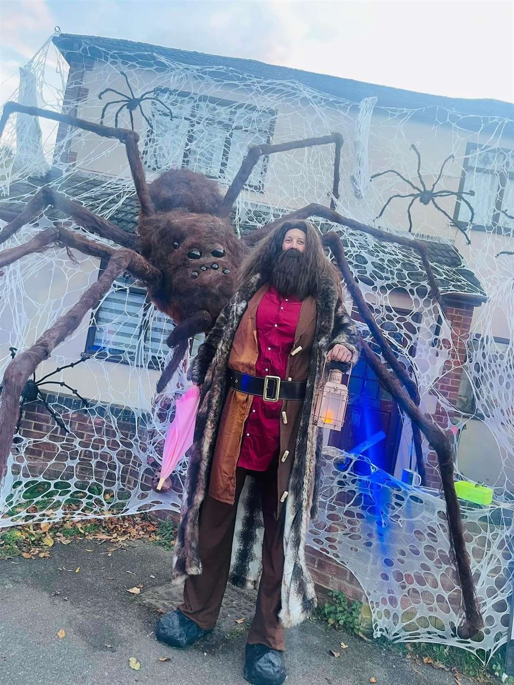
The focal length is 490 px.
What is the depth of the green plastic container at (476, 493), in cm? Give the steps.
Edge pixels: (454, 488), (493, 498)
Real span ≈ 25.5 cm
Apparent span = sqrt((493 - 454)^2 + (498 - 488)^2) = 40 px
Distance from the camera = focal length * real span / apparent span = 490 * 25.5 / 40 = 312.4 cm
